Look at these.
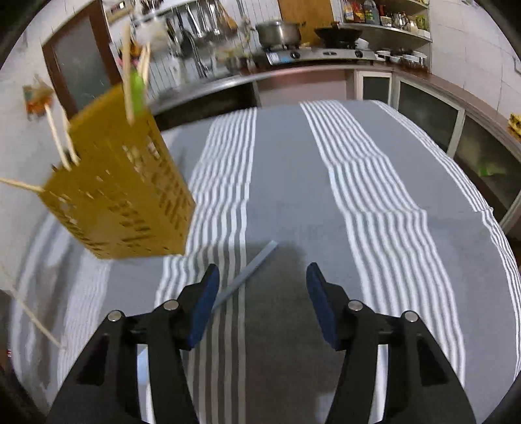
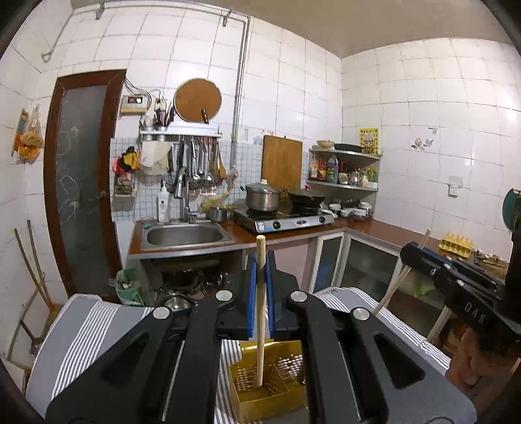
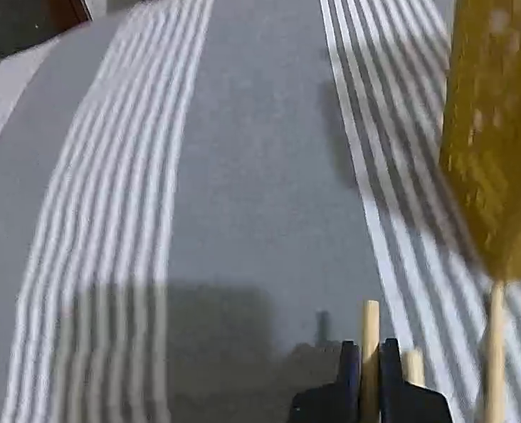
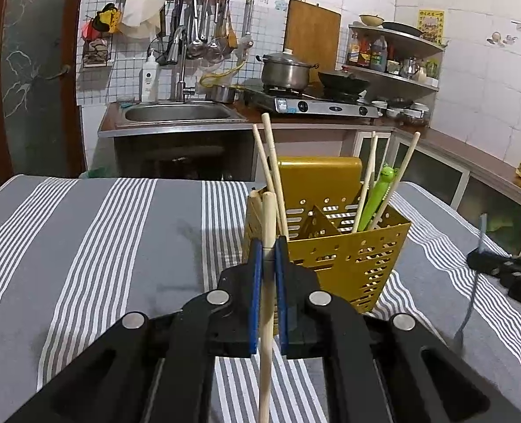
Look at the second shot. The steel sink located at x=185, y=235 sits 112.3 centimeters from the camera.
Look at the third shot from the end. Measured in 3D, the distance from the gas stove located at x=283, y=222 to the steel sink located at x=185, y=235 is 60.6 centimeters.
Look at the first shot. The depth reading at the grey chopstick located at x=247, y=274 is 15.8 centimeters.
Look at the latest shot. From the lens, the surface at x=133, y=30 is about 94.0 centimeters away.
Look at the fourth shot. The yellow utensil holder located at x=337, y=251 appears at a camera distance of 21.8 centimeters.
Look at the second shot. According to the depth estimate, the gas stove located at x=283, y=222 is 126.6 centimeters from the camera.
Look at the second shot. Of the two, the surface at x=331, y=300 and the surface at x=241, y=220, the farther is the surface at x=241, y=220.
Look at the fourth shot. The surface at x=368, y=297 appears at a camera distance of 27.5 centimeters.
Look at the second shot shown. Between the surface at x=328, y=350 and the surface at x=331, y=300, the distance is 63.9 centimeters.
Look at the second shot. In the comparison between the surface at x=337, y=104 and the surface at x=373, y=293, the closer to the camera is the surface at x=373, y=293.
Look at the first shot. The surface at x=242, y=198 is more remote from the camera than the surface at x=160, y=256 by 3.2 centimeters.
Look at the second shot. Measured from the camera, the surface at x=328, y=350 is 4.8 centimeters away.
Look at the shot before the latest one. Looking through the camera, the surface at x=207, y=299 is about 18.2 centimeters away.
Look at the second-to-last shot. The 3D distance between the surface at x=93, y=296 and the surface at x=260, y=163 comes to 10.5 centimeters.
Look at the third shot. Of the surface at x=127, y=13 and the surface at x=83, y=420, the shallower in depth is the surface at x=83, y=420.
